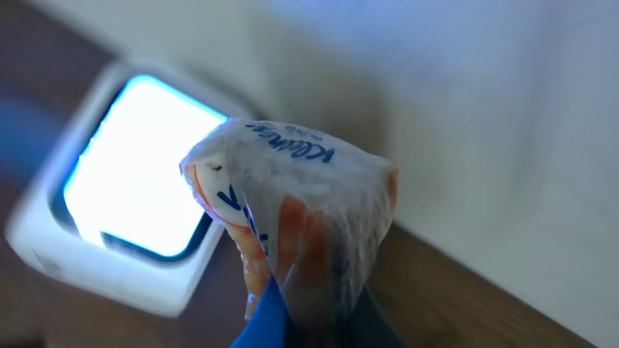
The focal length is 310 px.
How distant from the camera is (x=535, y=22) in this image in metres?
0.129

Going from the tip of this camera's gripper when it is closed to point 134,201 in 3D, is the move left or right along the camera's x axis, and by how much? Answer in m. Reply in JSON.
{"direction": "left", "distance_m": 0.085}

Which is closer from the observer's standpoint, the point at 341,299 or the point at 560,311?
the point at 341,299

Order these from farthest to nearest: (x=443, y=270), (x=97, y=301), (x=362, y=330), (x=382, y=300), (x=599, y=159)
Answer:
(x=443, y=270)
(x=382, y=300)
(x=97, y=301)
(x=599, y=159)
(x=362, y=330)

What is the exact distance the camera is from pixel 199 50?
8.51 inches

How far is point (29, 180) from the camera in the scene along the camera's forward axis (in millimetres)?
195

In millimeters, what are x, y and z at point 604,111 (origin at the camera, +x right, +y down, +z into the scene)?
(140, -29, 146)

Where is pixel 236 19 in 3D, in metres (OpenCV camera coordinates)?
(-0.041, -0.090, 0.184)

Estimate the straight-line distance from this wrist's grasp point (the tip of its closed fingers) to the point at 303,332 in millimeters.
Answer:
29

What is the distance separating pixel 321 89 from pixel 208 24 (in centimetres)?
8.1

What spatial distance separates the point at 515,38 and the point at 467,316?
266 mm

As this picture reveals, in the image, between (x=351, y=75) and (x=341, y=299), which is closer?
(x=341, y=299)

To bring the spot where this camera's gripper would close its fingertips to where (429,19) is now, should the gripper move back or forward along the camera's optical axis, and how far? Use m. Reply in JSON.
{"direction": "forward", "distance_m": 0.048}

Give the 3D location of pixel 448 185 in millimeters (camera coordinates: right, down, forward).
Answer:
(105, 9, 232)

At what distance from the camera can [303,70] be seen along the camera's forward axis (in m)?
0.196

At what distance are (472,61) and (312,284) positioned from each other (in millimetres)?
141

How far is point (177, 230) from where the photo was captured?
0.158 metres

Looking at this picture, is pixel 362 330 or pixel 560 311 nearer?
pixel 362 330

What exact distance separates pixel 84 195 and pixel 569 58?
22.7cm

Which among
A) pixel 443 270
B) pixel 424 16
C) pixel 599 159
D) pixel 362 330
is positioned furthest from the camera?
pixel 443 270

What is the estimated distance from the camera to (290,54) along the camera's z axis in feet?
0.623

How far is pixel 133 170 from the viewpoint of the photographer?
15.7 cm

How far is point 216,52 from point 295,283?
0.616ft

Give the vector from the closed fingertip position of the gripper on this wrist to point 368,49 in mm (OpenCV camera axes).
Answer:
(33, -101, 73)

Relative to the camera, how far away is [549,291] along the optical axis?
0.298 meters

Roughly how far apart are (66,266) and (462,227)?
0.281m

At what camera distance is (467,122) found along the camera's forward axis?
181 mm
